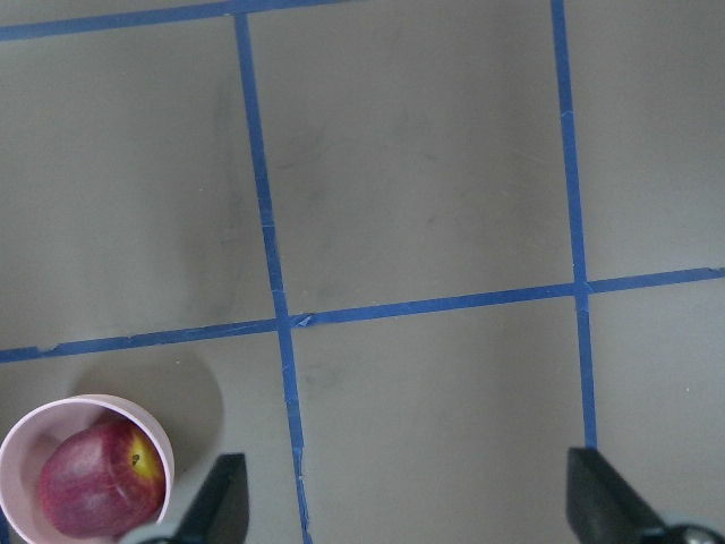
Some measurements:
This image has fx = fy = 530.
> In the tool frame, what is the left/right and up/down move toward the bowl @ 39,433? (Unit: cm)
25.1 cm to the left, 8.2 cm down
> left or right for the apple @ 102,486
Left
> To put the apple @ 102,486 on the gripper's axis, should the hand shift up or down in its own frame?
Down
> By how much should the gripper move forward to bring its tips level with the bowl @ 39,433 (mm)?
Roughly 212 mm
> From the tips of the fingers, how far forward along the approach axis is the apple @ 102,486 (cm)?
Roughly 17.0 cm
